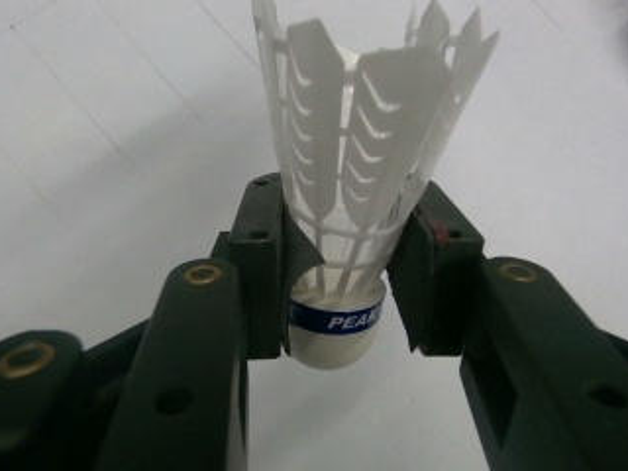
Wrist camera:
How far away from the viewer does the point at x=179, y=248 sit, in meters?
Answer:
0.151 meters
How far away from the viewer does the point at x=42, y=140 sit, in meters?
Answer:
0.151 meters
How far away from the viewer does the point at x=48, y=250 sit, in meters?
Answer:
0.145 meters
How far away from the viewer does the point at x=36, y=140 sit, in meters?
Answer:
0.151 meters
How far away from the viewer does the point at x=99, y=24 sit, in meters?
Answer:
0.161 meters
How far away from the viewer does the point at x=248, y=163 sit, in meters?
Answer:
0.160 meters
